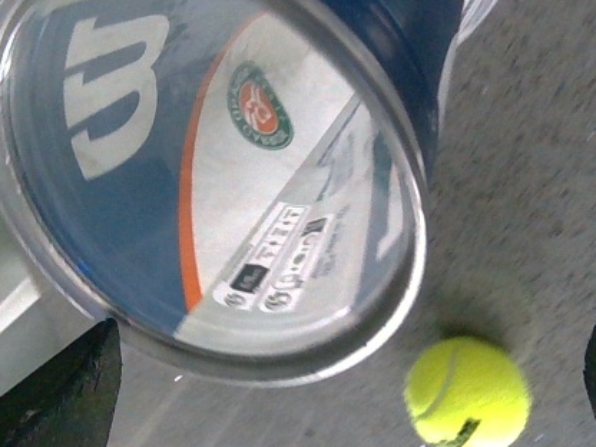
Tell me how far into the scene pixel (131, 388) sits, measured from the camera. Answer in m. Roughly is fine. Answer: 0.57 m
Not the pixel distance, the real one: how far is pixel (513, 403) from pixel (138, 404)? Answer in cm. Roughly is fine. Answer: 40 cm
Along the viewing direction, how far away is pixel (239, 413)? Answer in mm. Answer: 511 mm
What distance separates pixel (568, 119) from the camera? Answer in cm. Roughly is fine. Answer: 26 cm
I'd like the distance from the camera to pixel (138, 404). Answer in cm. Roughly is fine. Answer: 59 cm
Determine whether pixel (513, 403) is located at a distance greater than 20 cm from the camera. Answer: yep
